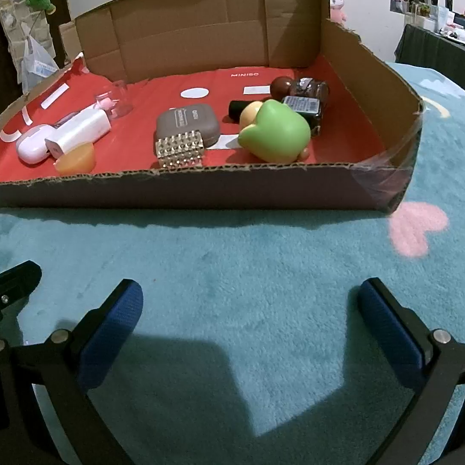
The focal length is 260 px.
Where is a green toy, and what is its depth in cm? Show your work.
Position in the image: (277, 134)
Endpoints: (257, 157), (288, 106)
Size in pixels = sqrt((288 - 257)**2 + (157 - 106)**2) = 60 px
Real size ~ 3.8 cm
Distance = focal length * real size / size in pixels = 260 * 3.8 / 60 = 16.5 cm
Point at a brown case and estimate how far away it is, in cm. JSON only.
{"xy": [187, 123], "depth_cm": 18.3}
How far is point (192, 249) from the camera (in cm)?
13.3
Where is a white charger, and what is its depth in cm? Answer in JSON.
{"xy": [78, 132], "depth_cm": 19.4}
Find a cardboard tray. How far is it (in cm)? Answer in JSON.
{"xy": [185, 192], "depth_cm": 12.9}
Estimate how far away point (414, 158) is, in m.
0.102
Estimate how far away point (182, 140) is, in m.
0.161
